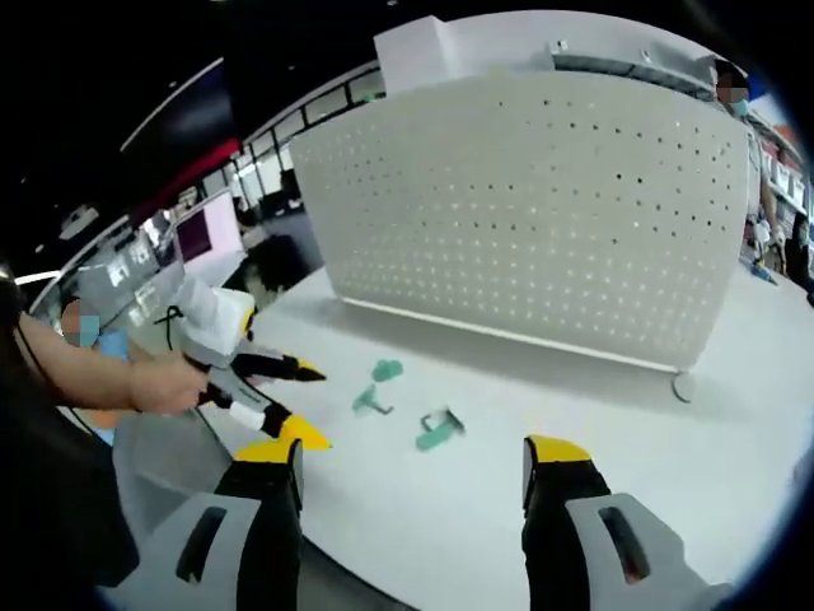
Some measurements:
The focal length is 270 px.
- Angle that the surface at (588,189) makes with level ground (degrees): 90
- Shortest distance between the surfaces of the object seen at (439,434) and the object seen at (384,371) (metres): 0.088
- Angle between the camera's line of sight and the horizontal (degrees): 32
